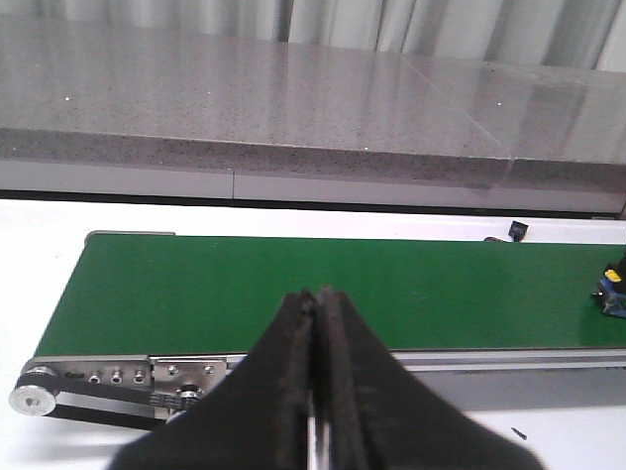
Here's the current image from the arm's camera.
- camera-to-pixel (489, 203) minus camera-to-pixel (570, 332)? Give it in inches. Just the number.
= 12
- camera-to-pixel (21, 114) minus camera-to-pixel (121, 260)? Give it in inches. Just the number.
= 7
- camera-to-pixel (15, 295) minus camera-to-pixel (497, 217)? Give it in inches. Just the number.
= -9
